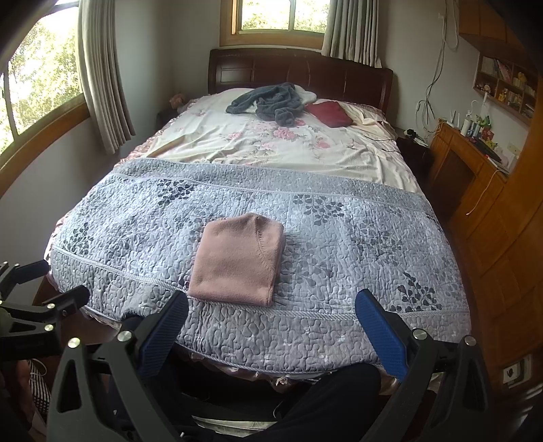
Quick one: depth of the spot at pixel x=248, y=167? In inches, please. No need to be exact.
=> Roughly 37 in
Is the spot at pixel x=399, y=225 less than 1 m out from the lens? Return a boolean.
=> True
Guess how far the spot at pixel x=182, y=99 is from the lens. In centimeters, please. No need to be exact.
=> Roughly 173 cm
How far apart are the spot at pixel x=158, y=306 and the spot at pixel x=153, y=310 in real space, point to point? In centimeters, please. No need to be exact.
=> Roughly 2 cm
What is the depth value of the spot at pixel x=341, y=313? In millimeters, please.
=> Roughly 485 mm
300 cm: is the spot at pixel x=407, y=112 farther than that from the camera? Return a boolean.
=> False
